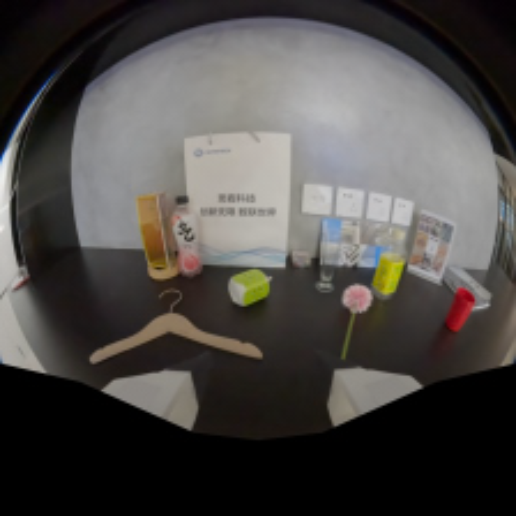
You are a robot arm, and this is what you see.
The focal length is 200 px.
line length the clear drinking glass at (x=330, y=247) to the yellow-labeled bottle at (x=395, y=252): 0.20 metres
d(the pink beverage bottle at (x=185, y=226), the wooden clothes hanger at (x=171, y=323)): 0.22 metres
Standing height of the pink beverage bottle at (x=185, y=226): 0.19 metres
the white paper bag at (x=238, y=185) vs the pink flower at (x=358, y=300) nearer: The pink flower
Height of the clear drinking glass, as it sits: 0.07 metres
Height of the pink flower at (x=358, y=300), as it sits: 0.05 metres
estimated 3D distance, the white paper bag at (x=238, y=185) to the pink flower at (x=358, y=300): 0.37 metres
